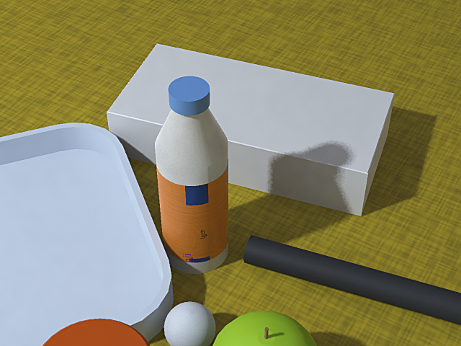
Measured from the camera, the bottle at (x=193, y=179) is 0.601 m away.
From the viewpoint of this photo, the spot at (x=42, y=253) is 0.691 m away.
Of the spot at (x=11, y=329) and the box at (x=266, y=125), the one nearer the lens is the spot at (x=11, y=329).
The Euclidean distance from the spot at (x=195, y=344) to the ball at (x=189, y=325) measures 0.016 m.
